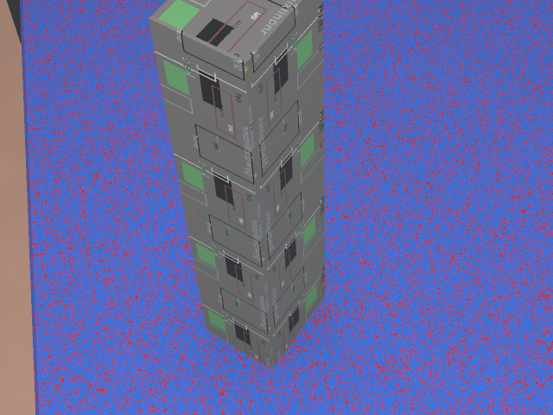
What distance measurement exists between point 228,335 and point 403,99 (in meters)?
0.169

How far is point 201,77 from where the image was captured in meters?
0.358

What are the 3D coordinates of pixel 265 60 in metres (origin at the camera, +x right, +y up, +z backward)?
(-0.003, 0.046, -0.350)

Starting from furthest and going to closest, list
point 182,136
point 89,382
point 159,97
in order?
point 159,97 > point 89,382 > point 182,136

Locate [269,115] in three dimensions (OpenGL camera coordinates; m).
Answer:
(-0.002, 0.030, -0.372)

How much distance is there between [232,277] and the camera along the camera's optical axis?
45.6 centimetres

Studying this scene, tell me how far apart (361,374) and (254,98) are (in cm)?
18.6

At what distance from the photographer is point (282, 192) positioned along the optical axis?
0.414m

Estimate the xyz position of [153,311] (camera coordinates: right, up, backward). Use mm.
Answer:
(-57, -49, -523)

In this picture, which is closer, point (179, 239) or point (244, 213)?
point (244, 213)

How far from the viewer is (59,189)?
56.6 cm

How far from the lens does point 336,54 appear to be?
2.007 ft

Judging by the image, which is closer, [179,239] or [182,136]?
[182,136]

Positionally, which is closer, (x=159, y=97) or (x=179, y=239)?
(x=179, y=239)

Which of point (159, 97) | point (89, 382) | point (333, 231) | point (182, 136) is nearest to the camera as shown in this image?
point (182, 136)

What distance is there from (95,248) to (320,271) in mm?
117

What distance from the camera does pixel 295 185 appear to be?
42.2 cm

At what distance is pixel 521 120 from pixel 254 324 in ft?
0.639

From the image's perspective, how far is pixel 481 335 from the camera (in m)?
0.509

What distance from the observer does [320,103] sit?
0.406 metres

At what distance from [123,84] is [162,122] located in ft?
0.115

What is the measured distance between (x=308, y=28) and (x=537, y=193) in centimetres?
22.6

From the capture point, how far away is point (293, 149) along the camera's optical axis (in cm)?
40.4
